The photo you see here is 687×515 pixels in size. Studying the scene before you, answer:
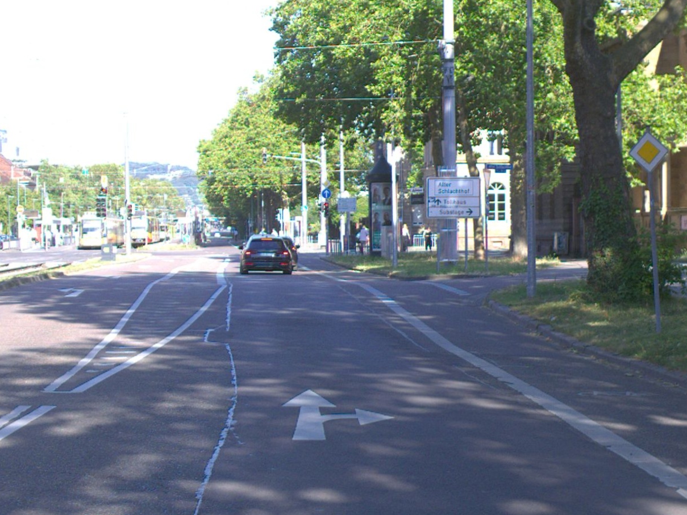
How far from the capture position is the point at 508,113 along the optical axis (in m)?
76.8

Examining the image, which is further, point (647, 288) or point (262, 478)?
point (647, 288)

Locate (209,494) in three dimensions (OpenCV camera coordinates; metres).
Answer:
(-0.80, 1.40, 11.61)

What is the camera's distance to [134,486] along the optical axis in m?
12.1

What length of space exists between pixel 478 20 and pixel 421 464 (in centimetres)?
5180

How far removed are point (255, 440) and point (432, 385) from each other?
598 cm

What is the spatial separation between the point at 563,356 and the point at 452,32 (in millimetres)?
43629

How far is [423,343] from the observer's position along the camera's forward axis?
2876 centimetres

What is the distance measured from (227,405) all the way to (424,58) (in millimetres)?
51285

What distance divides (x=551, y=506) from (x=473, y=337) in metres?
19.1

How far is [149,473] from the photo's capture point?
41.3 feet

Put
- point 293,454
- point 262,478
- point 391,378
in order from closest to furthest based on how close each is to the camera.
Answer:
point 262,478 → point 293,454 → point 391,378

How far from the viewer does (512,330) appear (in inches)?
1276

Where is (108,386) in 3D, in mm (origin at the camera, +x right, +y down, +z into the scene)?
(-2329, 1266, 19272)

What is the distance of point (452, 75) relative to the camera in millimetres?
70432

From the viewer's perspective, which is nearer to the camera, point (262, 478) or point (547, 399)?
point (262, 478)

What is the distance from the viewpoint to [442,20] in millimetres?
69348

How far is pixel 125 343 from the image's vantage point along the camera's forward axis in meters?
26.6

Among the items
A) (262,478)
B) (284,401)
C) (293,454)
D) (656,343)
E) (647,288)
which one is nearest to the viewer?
(262,478)

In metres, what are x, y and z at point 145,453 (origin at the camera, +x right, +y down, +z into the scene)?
(-1.39, 1.37, 13.65)

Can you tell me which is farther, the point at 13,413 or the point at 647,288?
the point at 647,288

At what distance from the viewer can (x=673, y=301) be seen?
33.6m

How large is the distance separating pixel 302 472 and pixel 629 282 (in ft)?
72.6
